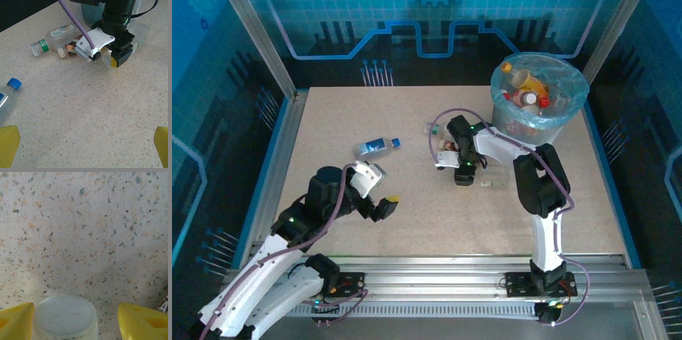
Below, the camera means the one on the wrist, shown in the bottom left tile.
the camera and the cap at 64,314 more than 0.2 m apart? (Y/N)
N
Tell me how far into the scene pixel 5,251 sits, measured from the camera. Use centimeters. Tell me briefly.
The depth of pixel 5,251 is 9.0 cm.
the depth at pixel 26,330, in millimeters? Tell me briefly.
In camera coordinates, pixel 26,330 has a depth of 77 mm.
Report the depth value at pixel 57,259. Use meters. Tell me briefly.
Pixel 57,259 sits 0.097 m from the camera.
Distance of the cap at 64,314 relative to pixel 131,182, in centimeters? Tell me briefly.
The distance separating pixel 131,182 and the cap at 64,314 is roughly 9.4 cm.
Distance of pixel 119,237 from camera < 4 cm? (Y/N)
N
